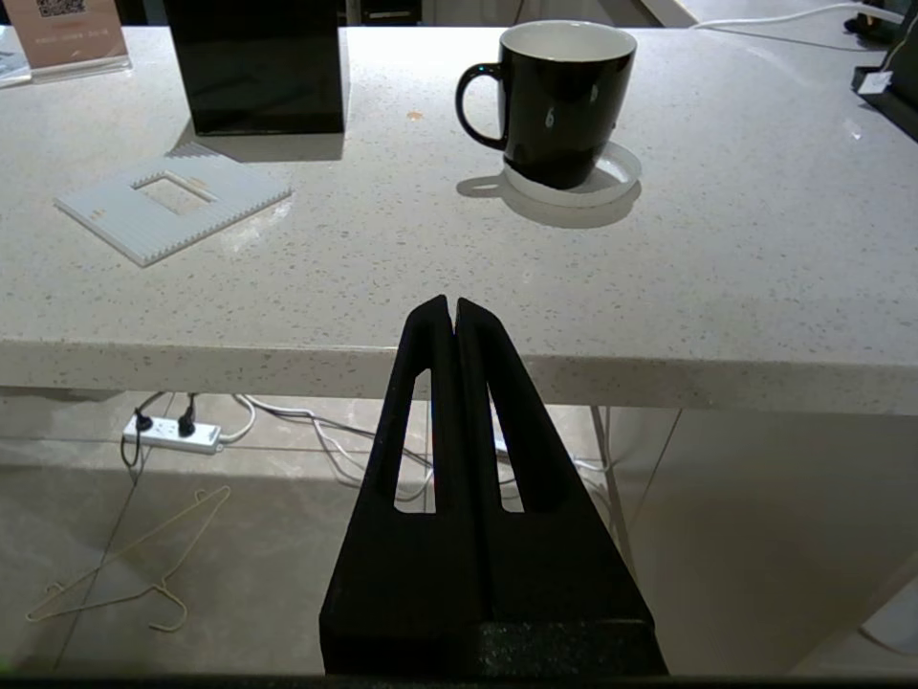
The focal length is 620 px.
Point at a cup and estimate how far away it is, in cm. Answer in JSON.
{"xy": [561, 101], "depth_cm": 41.7}
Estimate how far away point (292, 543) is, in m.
1.229
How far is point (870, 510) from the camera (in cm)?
49.2
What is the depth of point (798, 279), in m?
0.386
